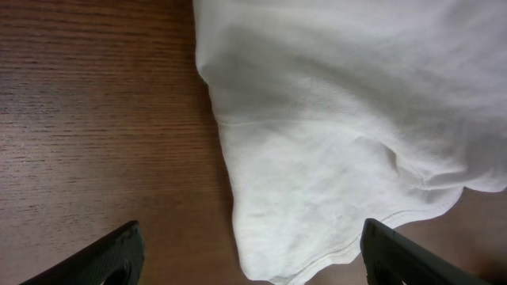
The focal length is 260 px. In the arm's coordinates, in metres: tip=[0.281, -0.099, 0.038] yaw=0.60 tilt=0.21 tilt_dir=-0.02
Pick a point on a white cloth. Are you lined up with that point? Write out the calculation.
White cloth: at (358, 84)
Spot straight below the gripper: (237, 158)
Gap right in the image ≈ 0.061 m
Gap up in the image ≈ 0.037 m
Image right, in the arm's axes = (cos(yaw), sin(yaw)) = (cos(0.60), sin(0.60)) = (0.825, 0.565)
Image up, in the arm's axes = (-sin(yaw), cos(yaw)) = (-0.565, 0.825)
Move = gap right · image right + gap up · image up = 0.061 · (0.825, 0.565) + 0.037 · (-0.565, 0.825) = (0.029, 0.065) m
Goal = tip + move = (0.281, -0.099) + (0.029, 0.065) = (0.310, -0.034) m
Distance to move = √(0.029² + 0.065²) = 0.071 m
Lined up (within 0.02 m)? 0.071 ≥ 0.02, so no
